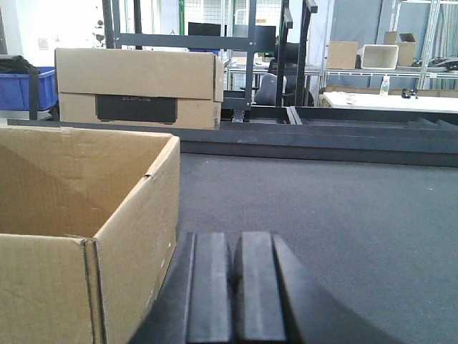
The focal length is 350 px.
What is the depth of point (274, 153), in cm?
104.8
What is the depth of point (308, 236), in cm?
64.8
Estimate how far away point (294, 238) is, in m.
0.642
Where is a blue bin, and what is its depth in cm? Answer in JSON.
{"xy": [13, 84], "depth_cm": 169.3}
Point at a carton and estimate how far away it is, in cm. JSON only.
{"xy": [117, 86], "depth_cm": 103.8}
